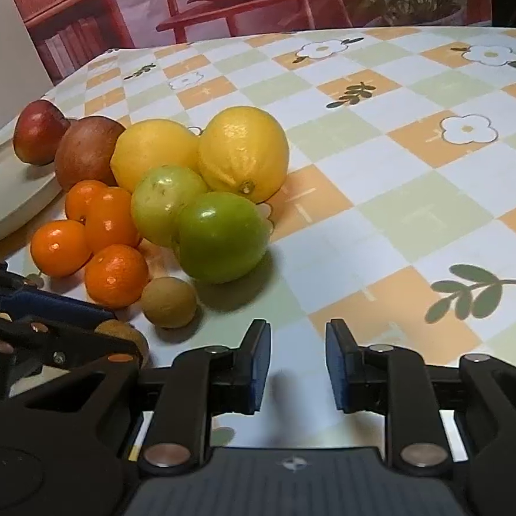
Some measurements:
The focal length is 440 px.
Which way should the red apple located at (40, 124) slide to get farther from the centre of the photo, left or right?
Answer: Left
If the green fruit located at (220, 238) gets picked up only if it is not closer to the camera than the red apple, does the green fruit located at (220, 238) get picked up?
Answer: No
Is the strip of image to the left of the red apple narrower than the strip to its right?
Answer: Yes
If you swept your eyes up from the bottom edge of the picture, which of the red apple or the green fruit located at (220, 238) would you come to first?
Answer: The green fruit
After rotating the image 180 degrees, would the red apple be shown lower than the green fruit located at (220, 238)?
Answer: Yes
First claim: the red apple is nearer the camera than the green fruit located at (220, 238). Second claim: the green fruit located at (220, 238) is nearer the camera than the red apple. Which is true, the first claim or the second claim?
Answer: The second claim
